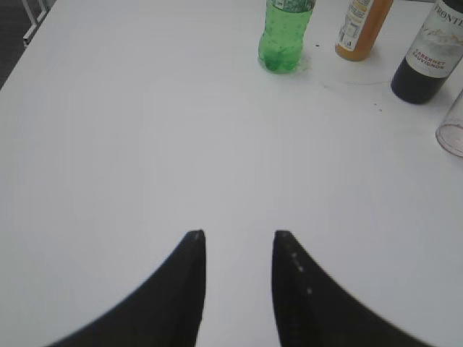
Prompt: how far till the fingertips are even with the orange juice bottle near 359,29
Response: 15 in

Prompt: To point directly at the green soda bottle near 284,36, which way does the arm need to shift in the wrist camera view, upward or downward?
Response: up

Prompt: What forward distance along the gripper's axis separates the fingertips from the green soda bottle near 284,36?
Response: 14 in

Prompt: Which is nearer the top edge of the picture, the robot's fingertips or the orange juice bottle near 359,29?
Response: the orange juice bottle near 359,29

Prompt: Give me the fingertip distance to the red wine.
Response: 15 in

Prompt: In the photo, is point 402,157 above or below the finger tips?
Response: above

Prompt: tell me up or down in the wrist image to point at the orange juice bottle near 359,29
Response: up

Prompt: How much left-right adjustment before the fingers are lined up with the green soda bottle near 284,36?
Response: 2 in to the right

